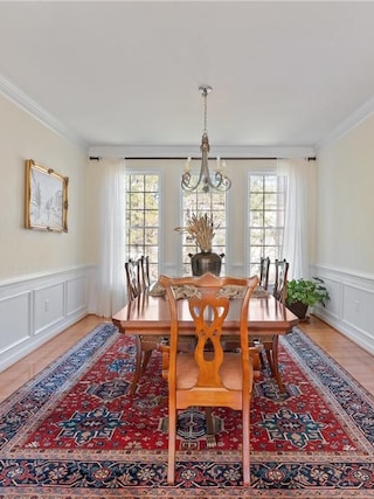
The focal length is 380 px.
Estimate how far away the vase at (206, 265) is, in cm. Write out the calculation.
Edges: (190, 263), (222, 263)
True span ~ 28.8 cm
Span in pixels = 222 - 190 = 32 px
Distance from the camera = focal length * true span / span in pixels = 380 * 28.8 / 32 = 342.0 cm
